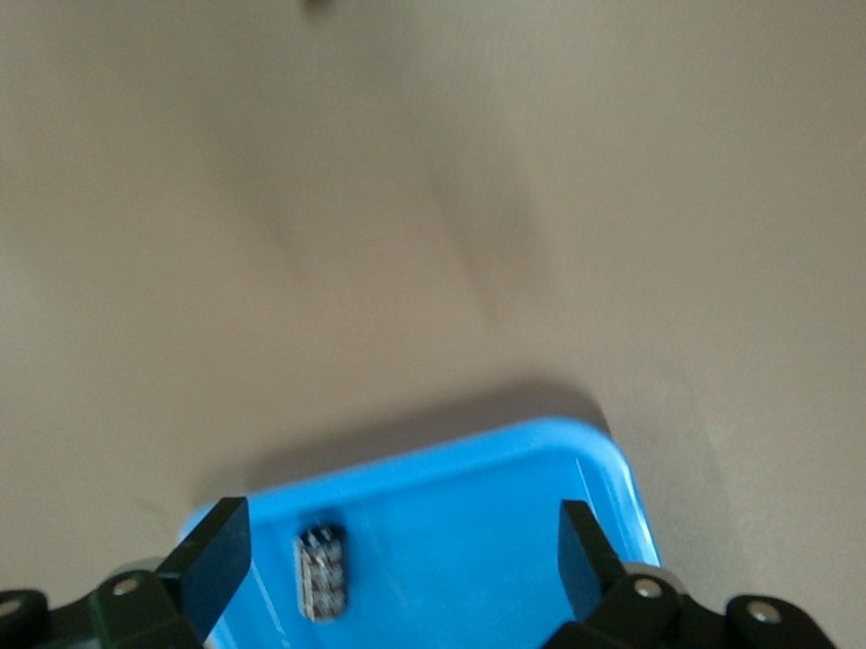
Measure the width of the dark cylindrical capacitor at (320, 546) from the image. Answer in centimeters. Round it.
3 centimetres wide.
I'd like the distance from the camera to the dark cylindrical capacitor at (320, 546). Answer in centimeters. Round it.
Looks like 30 centimetres.
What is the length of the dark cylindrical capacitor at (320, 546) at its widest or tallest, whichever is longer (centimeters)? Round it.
I make the dark cylindrical capacitor at (320, 546) about 6 centimetres.
